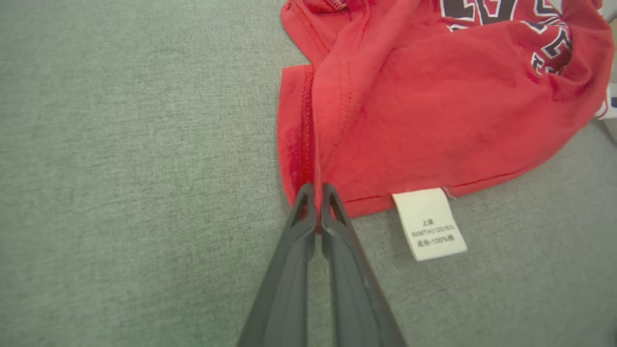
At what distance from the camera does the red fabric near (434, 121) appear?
Roughly 5.4 inches.
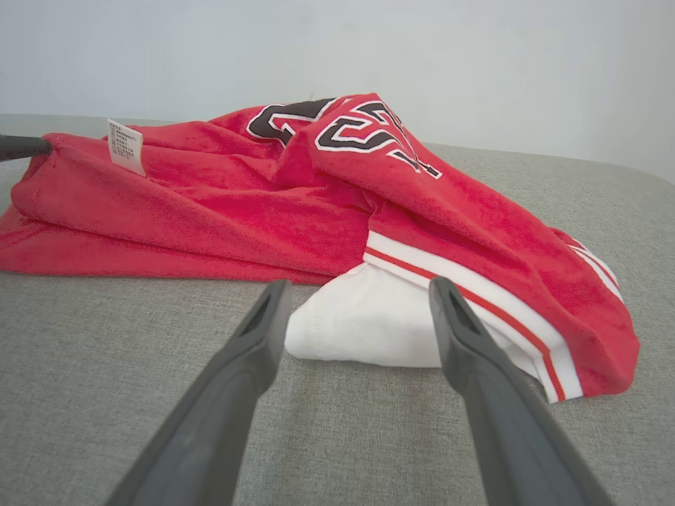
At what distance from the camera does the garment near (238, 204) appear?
Roughly 8.7 inches.
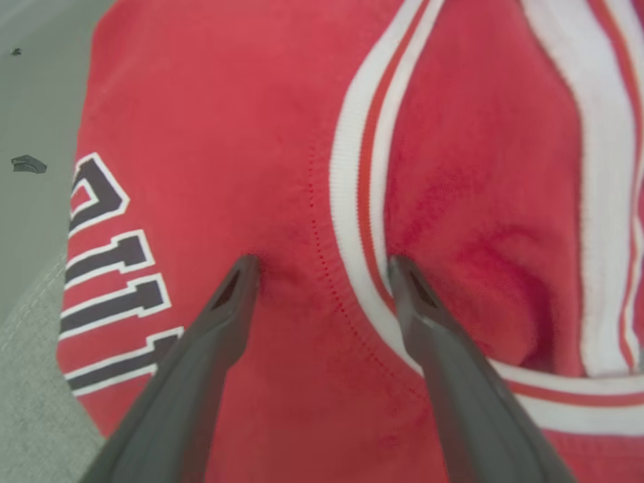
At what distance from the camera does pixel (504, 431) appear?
Roughly 2.4 inches.
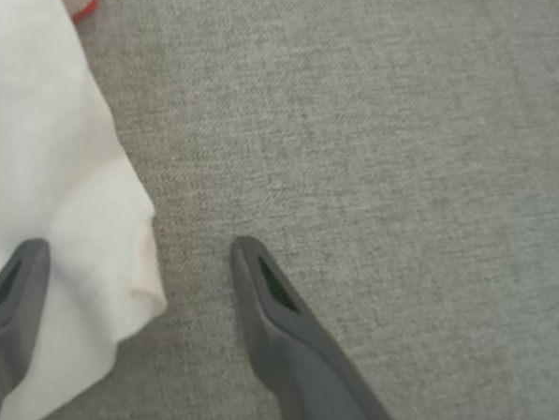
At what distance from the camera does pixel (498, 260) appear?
Roughly 4.8 inches.
